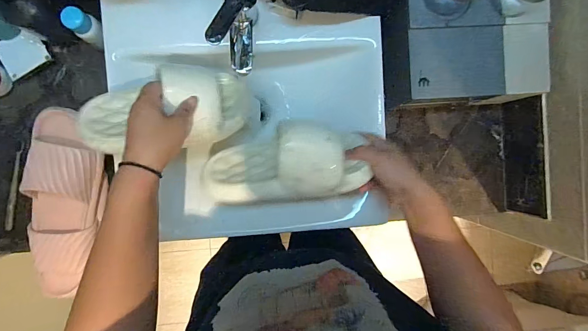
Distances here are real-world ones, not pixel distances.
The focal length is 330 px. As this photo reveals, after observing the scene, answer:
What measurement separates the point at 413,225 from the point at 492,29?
0.37 m

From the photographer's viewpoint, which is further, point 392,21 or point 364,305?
point 392,21

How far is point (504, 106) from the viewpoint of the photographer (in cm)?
66.0

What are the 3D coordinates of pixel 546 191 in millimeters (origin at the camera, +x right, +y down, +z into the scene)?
(463, 48, 612)

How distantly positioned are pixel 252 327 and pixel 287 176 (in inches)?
8.15

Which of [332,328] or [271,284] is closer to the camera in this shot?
[332,328]

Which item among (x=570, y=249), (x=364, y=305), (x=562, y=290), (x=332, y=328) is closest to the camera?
(x=332, y=328)

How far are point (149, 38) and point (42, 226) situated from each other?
14.58 inches

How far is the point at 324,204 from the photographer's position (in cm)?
57.2

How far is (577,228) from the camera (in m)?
0.57

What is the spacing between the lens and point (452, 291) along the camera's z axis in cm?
41.8

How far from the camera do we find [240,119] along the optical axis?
51.0 cm

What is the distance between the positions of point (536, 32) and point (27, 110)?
94.7 centimetres

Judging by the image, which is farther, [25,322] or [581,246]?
[25,322]

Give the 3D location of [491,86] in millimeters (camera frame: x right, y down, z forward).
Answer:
(344, -138, 581)

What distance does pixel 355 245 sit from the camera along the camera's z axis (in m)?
0.71

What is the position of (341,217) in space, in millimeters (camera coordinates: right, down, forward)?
(82, 89, 575)

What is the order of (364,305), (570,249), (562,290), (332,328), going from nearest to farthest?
(332,328), (364,305), (570,249), (562,290)

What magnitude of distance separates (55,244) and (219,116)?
388 mm

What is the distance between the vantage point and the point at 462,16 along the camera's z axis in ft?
1.81

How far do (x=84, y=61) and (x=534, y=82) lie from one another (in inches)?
33.61

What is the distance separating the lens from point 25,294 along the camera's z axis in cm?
66.0

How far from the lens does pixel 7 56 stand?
626mm
